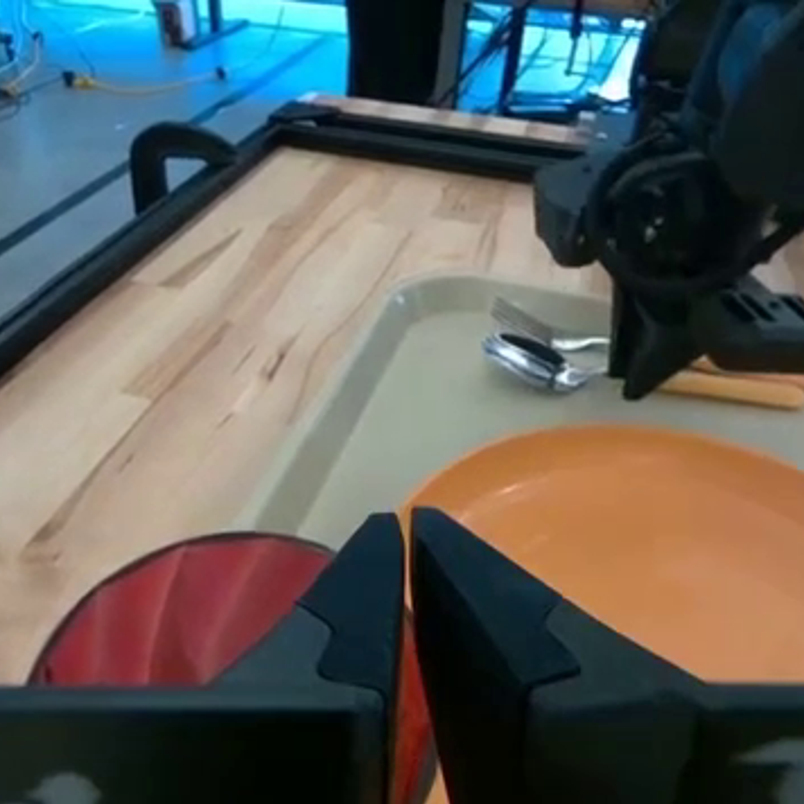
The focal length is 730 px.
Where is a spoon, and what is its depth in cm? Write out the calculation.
Position in the image: (520, 353)
Opposite edges: (484, 342), (584, 384)
Span in pixels = sqrt((584 - 484)^2 + (384 - 342)^2) = 108 px
Actual span: about 6.6 cm
Distance = focal length * actual span / span in pixels = 730 * 6.6 / 108 = 44.6 cm
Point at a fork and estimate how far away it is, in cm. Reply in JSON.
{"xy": [570, 342], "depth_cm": 47.7}
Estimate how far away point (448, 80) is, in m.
1.963
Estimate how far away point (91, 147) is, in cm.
309.7
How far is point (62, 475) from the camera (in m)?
0.371
